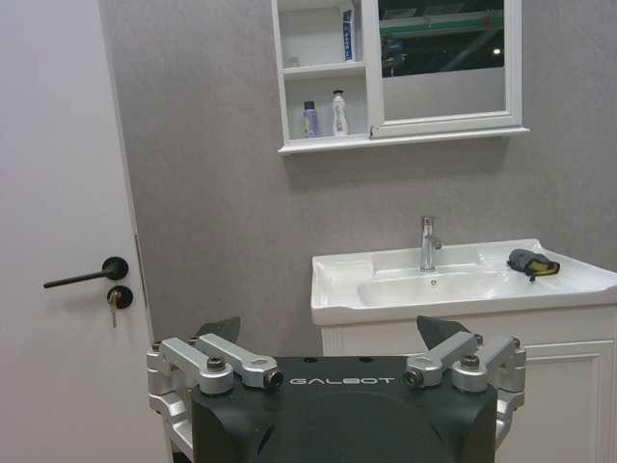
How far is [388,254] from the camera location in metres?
1.35

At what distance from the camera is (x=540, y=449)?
1001 mm

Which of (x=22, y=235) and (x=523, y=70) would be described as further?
(x=523, y=70)

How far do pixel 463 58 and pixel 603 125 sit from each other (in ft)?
1.84

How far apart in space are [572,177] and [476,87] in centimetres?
48.4

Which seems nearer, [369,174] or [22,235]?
[22,235]

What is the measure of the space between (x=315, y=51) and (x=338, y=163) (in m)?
0.38

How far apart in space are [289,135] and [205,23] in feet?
1.59

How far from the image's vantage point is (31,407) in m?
0.84

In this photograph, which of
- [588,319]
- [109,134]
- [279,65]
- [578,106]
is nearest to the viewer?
[109,134]

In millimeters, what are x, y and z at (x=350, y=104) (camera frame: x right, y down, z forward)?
(139, -451, 1293)

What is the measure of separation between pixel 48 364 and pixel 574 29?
1.79 meters

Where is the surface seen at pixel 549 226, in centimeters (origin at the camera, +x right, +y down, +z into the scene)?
(85.4, -3.7, 134.2)

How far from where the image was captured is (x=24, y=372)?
830mm

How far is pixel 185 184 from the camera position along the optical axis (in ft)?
4.43

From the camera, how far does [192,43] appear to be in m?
1.28

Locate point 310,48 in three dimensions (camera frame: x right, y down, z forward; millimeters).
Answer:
(3, -625, 1255)

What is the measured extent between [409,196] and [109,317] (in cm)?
99.3

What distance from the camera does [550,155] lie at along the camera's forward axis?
130.4cm

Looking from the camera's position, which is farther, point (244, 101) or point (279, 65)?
point (244, 101)

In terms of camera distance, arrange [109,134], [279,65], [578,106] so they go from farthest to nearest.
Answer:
1. [578,106]
2. [279,65]
3. [109,134]

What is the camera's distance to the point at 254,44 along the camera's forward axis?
1.27 metres

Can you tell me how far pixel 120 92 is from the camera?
4.010ft
